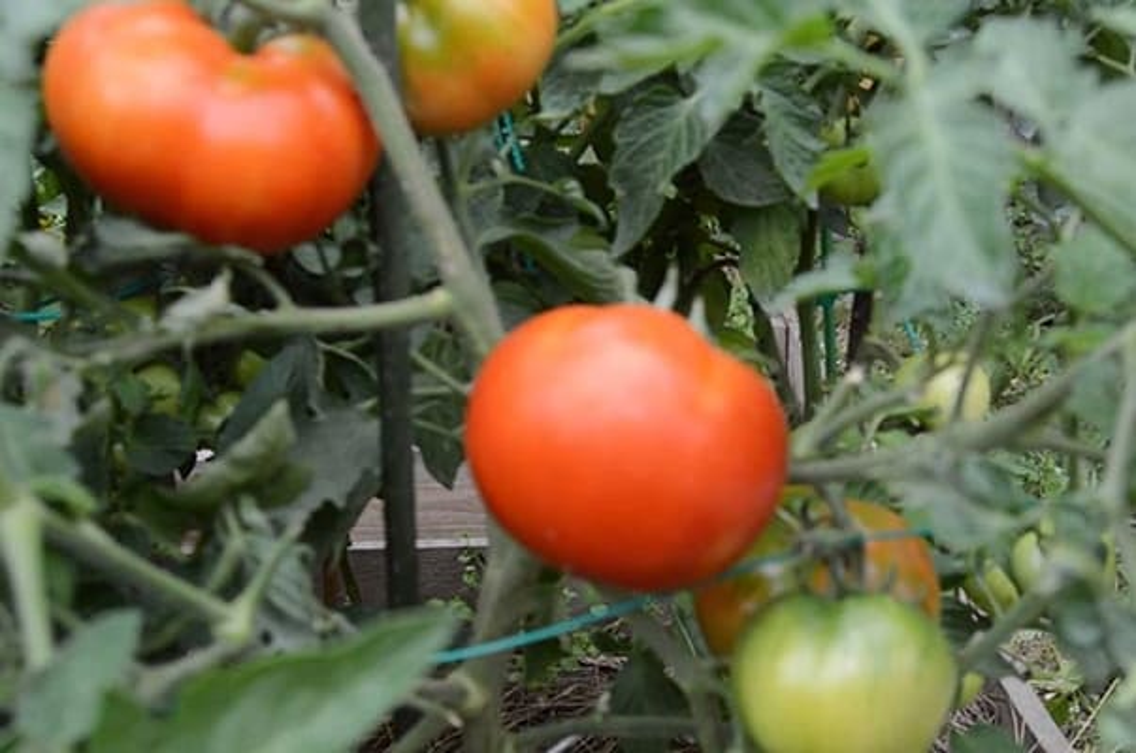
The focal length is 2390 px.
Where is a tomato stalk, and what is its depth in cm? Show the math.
Position in the image: (275, 326)
Edge pixels: (76, 352), (453, 304)
Span in the image = √((453 − 76)² + (352 − 304)²) = 380 px
Actual span ≈ 10.2 cm
Depth = focal length × actual span ÷ span in the image = 2390 × 10.2 ÷ 380 = 64.2 cm
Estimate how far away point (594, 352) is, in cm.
59.6
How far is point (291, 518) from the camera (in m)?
0.672
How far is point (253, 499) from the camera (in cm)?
66.6
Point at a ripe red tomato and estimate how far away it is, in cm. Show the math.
Position in the image: (624, 445)
Edge pixels: (473, 384), (775, 505)
Span in the image = √((775 − 473)² + (505 − 384)²) = 325 px
Actual span ≈ 8.1 cm
Depth = focal length × actual span ÷ span in the image = 2390 × 8.1 ÷ 325 = 59.6 cm
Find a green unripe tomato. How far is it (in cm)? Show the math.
Position in the image: (948, 388)
Edge pixels: (899, 369), (989, 405)
Span in the image = √((989 − 899)² + (405 − 369)²) = 97 px
Actual span ≈ 3.4 cm
Depth = focal length × actual span ÷ span in the image = 2390 × 3.4 ÷ 97 = 83.8 cm
